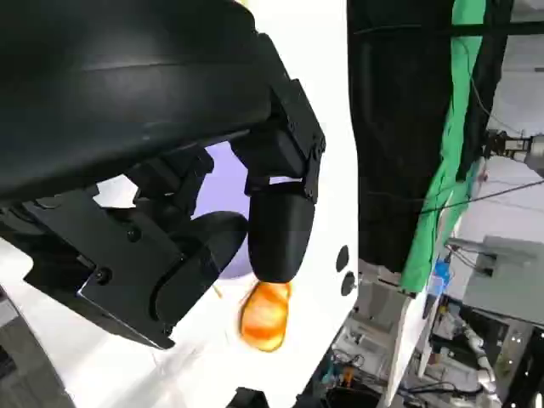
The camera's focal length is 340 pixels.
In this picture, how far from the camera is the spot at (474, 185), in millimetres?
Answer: 1458 mm.
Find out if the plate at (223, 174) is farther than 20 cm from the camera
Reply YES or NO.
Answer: YES
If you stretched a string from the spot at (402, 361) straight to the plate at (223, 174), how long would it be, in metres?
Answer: My estimate is 1.283 m.
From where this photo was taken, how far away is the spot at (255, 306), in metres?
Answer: About 0.427 m.
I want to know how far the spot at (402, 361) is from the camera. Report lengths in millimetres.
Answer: 1308 mm, roughly.
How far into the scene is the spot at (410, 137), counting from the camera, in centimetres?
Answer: It's 86.9 cm away.
